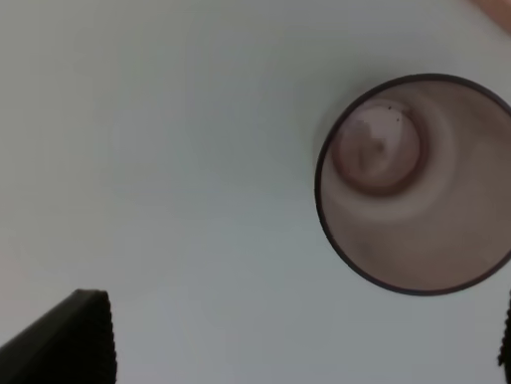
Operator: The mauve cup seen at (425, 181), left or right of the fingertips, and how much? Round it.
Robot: Right by 6 cm
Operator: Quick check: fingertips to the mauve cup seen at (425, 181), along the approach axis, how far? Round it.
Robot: 15 cm
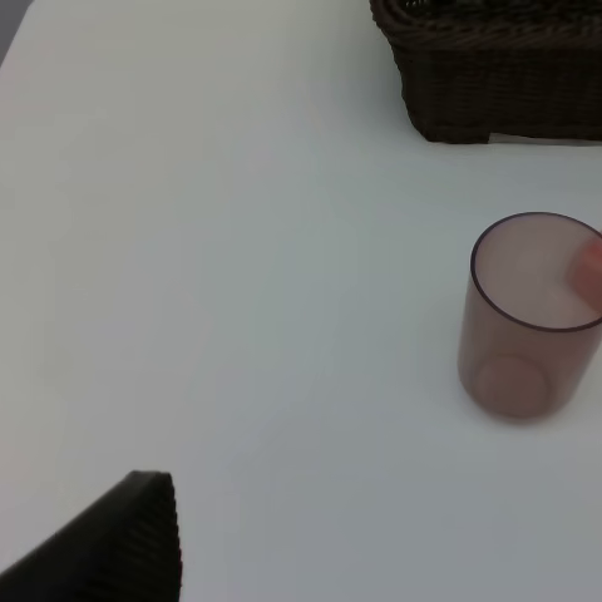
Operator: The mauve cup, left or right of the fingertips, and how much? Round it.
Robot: Right by 8 cm
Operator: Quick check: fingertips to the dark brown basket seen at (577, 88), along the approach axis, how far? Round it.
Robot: 39 cm
